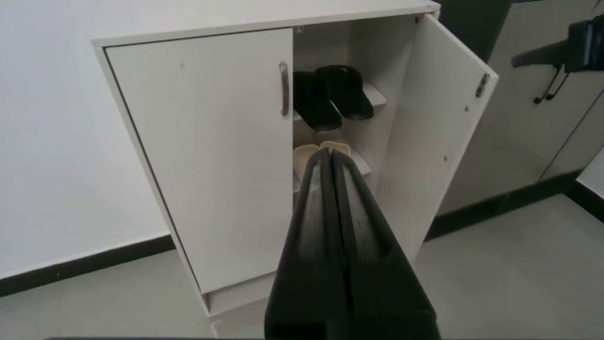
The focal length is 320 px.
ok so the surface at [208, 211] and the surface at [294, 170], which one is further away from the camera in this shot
The surface at [294, 170]
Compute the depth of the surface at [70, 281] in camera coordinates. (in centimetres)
About 105.8cm
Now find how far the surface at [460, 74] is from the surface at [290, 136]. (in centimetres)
About 32.5cm
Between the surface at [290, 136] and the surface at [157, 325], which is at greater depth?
The surface at [157, 325]
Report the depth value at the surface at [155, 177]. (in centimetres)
About 58.5cm
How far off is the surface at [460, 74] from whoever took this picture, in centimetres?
About 55.9cm
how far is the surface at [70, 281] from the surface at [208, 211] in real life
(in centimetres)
About 73.0cm
